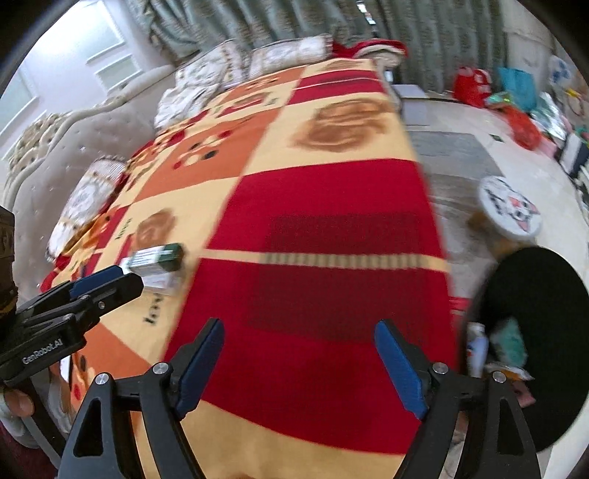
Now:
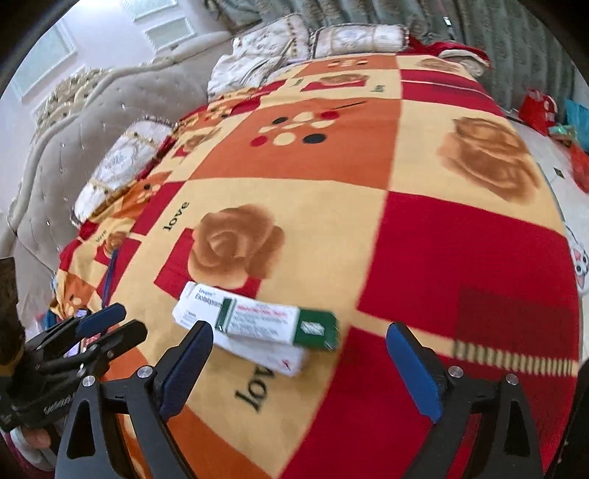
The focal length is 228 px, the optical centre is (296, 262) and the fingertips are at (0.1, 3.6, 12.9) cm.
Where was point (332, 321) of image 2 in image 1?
[176, 247]
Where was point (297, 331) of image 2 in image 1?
[159, 256]
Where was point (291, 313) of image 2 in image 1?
[158, 248]
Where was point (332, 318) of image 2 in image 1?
[176, 246]
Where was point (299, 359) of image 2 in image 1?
[168, 279]
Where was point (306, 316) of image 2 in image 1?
[165, 248]
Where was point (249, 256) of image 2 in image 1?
[158, 238]
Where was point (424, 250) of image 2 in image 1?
[253, 204]
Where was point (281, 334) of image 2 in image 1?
[151, 259]
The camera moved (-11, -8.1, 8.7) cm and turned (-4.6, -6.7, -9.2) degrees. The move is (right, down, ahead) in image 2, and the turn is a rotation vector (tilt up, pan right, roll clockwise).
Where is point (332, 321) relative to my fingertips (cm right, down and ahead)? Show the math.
In image 1: (176, 247)
Lens distortion: too large to triangulate
Depth ≈ 12.3 cm
Right of the camera = (x - centre x) * depth / focal length = (332 - 296) * 12.3 / 228 = 1.9 cm
Down from the camera = (y - centre y) * depth / focal length = (321 - 262) * 12.3 / 228 = 3.2 cm
Offset = (right, down, depth) - fingertips = (1.9, 3.2, 12.3) - (0.1, 3.6, 12.9) = (1.8, -0.4, -0.6) cm
Between the fingers? yes
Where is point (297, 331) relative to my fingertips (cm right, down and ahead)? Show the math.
In image 1: (159, 256)
Lens distortion: noticeable, but triangulation still works here
Without the rotation = (159, 256) rotated by (4.6, 6.7, 9.2) degrees = (196, 220)
Disparity in y = 220 - 331 = -111 px
Pixels from centre = 220 - 262 = -42 px
Depth = (focal length * move down - pixels from centre * move ahead) / disparity = (228 * (-8.1) - (-42) * 8.7) / (-111) = (-1846.8 - (-365.4)) / (-111) = -1481.4 / (-111) = 13.3 cm
Right of the camera = (x - centre x) * depth / focal length = (297 - 296) * 13.3 / 228 = 0.1 cm
Down from the camera = (y - centre y) * depth / focal length = (331 - 262) * 13.3 / 228 = 4.0 cm
Offset = (right, down, depth) - fingertips = (0.1, 4.0, 13.3) - (0.1, 3.6, 12.9) = (0.0, 0.4, 0.4) cm
Between the fingers? yes
